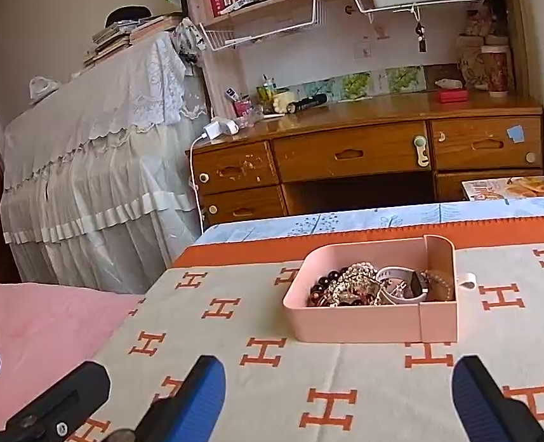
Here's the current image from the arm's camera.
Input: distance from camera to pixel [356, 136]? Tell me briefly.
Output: From the lens, pixel [356, 136] is about 110.9 cm away.
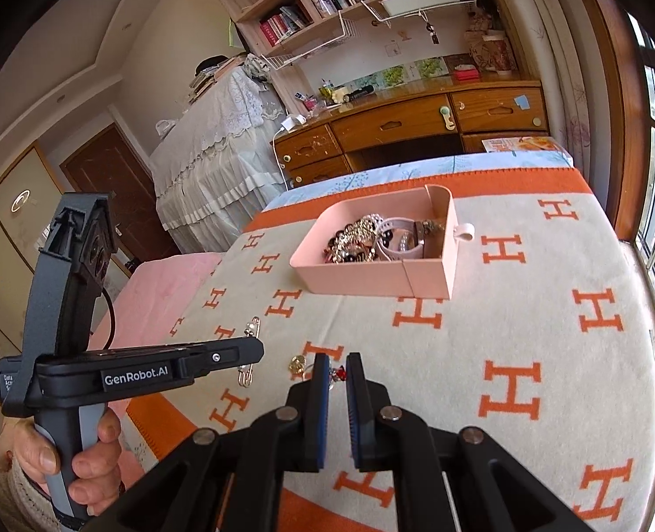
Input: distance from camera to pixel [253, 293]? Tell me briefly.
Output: From the lens, pixel [253, 293] is about 38.6 cm away.
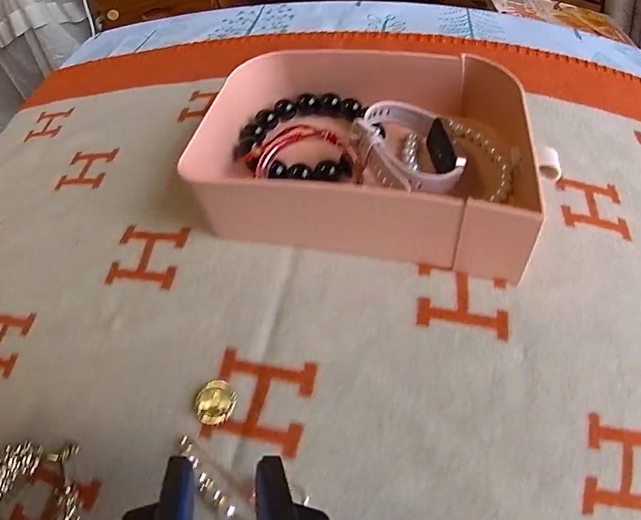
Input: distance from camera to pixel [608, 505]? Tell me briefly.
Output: From the lens, pixel [608, 505] is about 15.0 cm away.
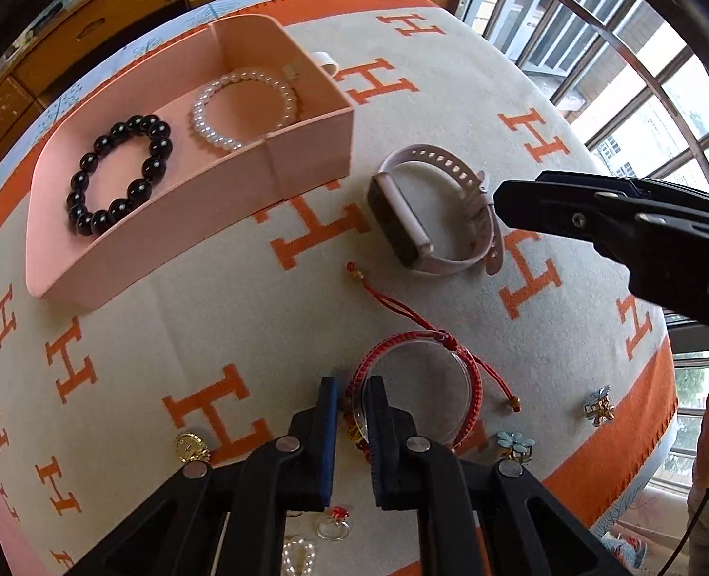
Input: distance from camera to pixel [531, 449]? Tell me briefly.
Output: From the lens, pixel [531, 449] is about 11.9 cm away.
